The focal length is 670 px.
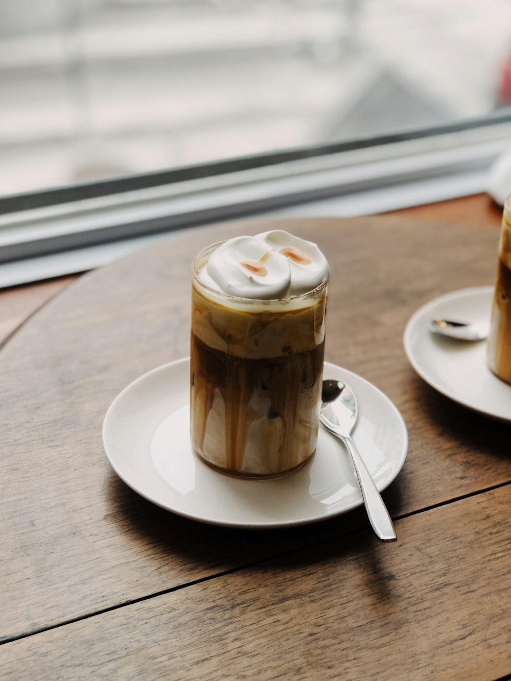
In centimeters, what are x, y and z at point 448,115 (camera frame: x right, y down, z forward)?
(49, -57, 169)

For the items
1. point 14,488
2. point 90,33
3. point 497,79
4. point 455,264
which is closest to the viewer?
point 14,488

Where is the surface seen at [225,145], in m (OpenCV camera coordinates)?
(-0.10, -0.65, 2.22)

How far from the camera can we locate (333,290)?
802mm

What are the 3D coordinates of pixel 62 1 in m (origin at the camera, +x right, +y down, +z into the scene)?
(-0.49, -0.86, 1.70)

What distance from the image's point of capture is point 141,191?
1316 millimetres

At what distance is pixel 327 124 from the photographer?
2.66 m

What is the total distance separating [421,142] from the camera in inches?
61.6

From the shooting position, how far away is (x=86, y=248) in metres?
1.21

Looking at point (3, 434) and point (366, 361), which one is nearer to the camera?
point (3, 434)

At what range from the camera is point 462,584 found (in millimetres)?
443

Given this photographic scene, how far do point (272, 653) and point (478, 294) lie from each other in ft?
1.62

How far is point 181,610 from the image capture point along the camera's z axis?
0.42 metres

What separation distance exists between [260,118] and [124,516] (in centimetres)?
222

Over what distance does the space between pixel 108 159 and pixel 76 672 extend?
1.74 meters

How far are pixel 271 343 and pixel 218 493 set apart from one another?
12cm

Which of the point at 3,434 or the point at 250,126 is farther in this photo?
the point at 250,126

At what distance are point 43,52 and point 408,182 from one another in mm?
1345

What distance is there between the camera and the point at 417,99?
276cm

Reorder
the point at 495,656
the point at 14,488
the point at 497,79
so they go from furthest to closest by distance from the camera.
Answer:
the point at 497,79
the point at 14,488
the point at 495,656

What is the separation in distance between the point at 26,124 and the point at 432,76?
66.8 inches

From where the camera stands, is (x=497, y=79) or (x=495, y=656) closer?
(x=495, y=656)

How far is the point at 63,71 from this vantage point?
1.91 metres
